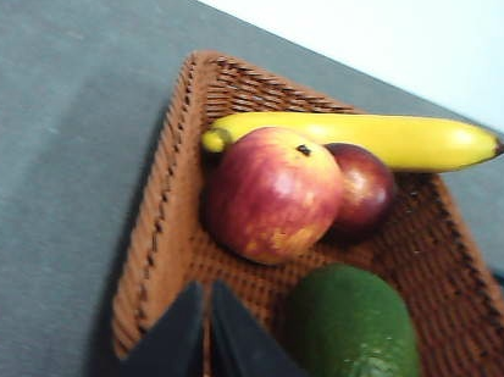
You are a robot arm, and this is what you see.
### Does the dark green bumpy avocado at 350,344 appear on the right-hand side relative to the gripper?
yes

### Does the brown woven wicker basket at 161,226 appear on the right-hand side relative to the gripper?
no

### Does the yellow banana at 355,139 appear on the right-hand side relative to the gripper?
yes

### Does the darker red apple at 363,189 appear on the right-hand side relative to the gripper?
yes

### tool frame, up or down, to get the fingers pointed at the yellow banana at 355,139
down

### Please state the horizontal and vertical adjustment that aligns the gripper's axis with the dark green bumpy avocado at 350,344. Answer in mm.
right 57 mm, down 76 mm

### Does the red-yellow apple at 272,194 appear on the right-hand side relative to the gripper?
yes

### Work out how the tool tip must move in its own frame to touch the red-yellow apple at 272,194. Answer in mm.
right 32 mm, down 40 mm, forward 148 mm

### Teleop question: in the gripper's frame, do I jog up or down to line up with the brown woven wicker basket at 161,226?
down

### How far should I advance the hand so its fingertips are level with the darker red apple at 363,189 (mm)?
196 mm

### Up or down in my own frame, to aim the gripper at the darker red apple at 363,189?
down

